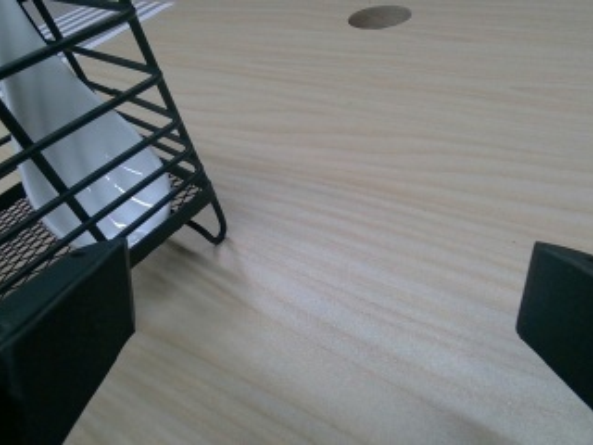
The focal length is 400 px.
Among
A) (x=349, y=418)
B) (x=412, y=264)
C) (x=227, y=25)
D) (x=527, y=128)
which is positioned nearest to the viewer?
(x=349, y=418)

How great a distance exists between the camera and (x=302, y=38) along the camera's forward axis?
31.6 centimetres

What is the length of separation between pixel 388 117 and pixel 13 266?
0.20 meters

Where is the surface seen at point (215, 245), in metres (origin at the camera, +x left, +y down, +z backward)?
(0.035, 0.010, -0.175)

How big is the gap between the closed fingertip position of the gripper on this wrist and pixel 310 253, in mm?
52

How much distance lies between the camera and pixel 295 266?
16.0 centimetres

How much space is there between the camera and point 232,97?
26.6cm

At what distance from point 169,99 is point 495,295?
0.13 meters

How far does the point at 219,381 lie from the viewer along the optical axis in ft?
0.43

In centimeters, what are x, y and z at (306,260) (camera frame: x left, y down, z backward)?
(-0.4, 1.5, -16.1)

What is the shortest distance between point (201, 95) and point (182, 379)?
200 millimetres

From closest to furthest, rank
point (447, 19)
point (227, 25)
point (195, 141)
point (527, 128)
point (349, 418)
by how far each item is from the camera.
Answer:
point (349, 418), point (527, 128), point (195, 141), point (447, 19), point (227, 25)

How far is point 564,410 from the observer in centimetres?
11.2

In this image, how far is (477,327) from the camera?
132mm

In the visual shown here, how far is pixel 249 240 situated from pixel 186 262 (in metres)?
0.03

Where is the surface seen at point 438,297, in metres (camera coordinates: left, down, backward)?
(-0.049, 0.026, -0.142)

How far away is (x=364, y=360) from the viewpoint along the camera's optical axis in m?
0.13

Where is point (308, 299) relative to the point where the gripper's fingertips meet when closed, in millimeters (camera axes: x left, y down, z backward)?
(1, 22, -36)

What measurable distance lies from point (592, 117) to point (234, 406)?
20.6cm

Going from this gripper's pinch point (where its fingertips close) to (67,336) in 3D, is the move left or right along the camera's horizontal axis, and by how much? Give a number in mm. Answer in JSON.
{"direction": "left", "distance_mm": 41}

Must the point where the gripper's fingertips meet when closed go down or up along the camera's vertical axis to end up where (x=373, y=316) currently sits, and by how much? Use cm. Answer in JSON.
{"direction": "down", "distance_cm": 2.6}

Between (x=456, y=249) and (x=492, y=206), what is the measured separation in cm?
2.8

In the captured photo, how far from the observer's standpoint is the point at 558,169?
175 mm

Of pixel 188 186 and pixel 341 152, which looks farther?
pixel 341 152

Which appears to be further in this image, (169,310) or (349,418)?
(169,310)

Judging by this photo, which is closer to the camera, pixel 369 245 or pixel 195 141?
pixel 369 245

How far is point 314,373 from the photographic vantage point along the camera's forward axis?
0.13 m
